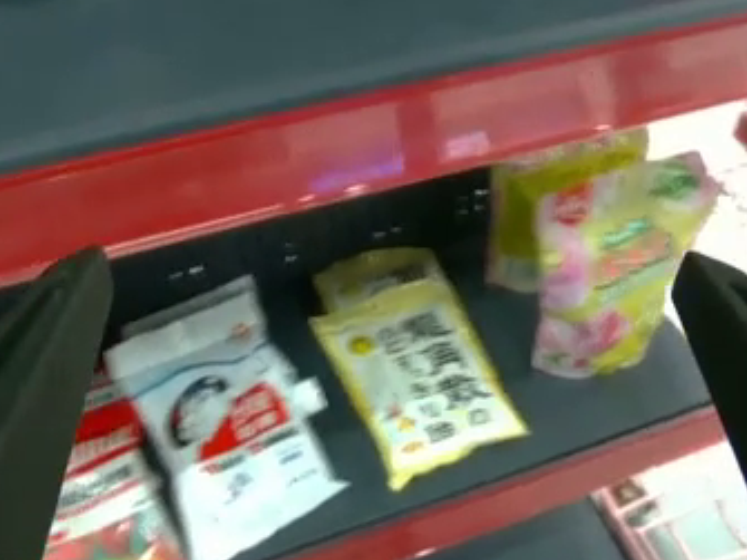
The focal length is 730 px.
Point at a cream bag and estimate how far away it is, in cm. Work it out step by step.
Location: (409, 375)
Edges: (355, 408), (483, 346)
Size in the image = sqrt((483 - 355)**2 + (408 - 346)**2) = 142 px
Physical size ~ 13.7 cm
Depth = focal length * physical size / size in the image = 730 * 13.7 / 142 = 70.4 cm
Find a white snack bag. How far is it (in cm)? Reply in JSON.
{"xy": [224, 429], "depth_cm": 62.1}
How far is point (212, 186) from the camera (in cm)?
28.7
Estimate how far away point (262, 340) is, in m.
0.68
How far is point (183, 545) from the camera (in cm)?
59.1
